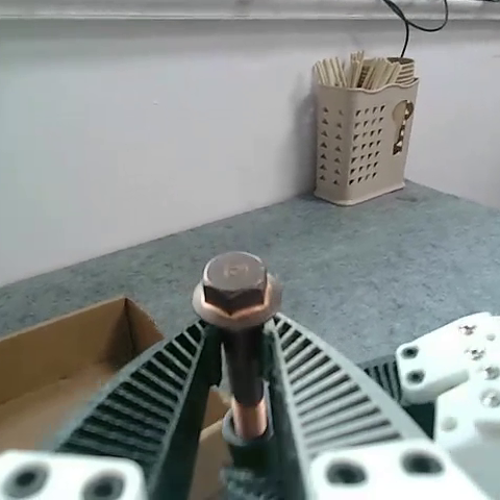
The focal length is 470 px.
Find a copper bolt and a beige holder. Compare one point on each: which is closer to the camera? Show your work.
Copper bolt: pixel (235, 286), depth ≈ 10.4 cm
Beige holder: pixel (364, 131), depth ≈ 61.5 cm
Depths: 10.4 < 61.5
Closer: copper bolt
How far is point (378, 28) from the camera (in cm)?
65.5
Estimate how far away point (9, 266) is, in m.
0.465
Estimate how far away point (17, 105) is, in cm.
41.8
